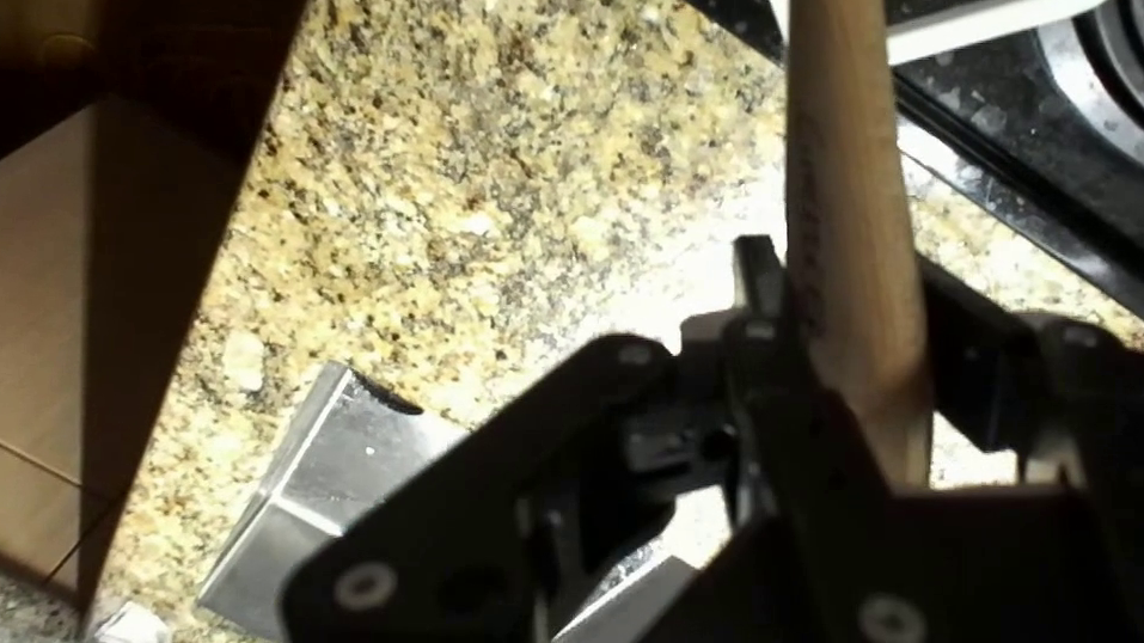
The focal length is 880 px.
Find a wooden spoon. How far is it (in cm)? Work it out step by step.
Position in the image: (837, 46)
Edges: (788, 141), (895, 131)
Apparent size = √((895 - 788)² + (141 - 131)²) = 107 px
True size ≈ 1.8 cm
Distance = focal length × true size / apparent size = 880 × 1.8 / 107 = 14.8 cm
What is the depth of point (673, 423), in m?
0.118
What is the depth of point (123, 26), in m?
1.531
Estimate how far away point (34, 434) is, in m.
1.142
